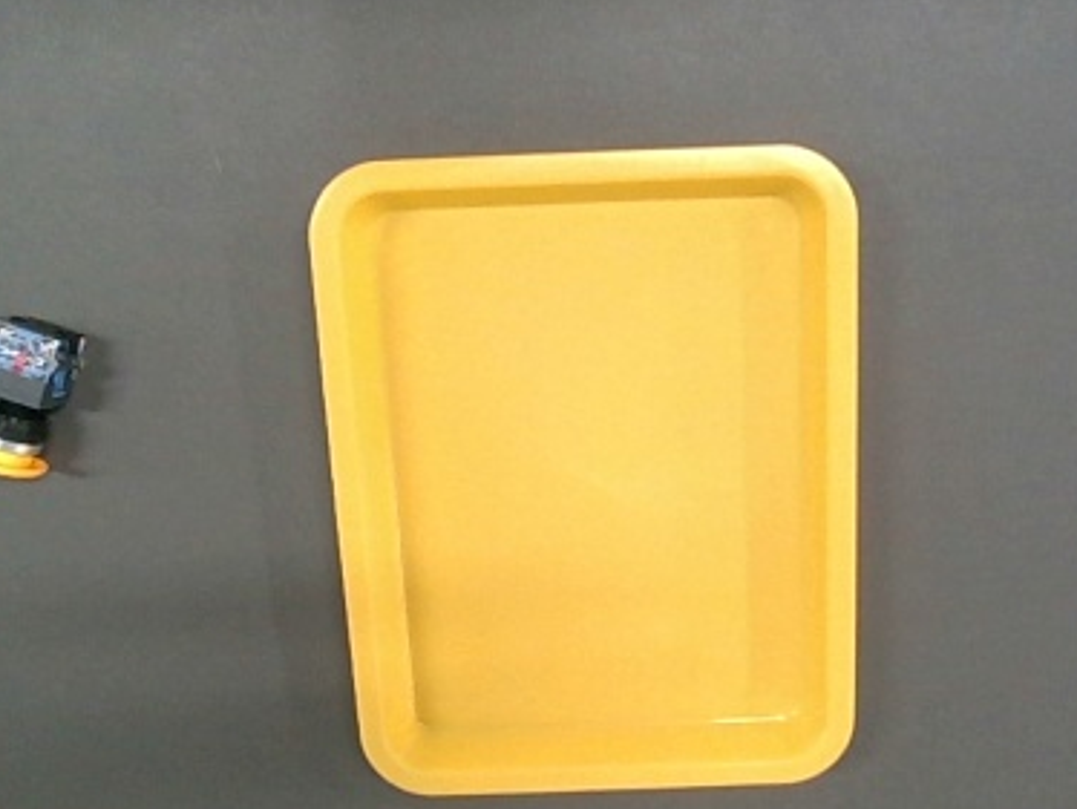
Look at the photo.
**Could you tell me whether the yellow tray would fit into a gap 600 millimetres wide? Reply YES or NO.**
YES

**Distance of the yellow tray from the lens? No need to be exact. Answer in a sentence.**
It's roughly 577 millimetres from the lens.

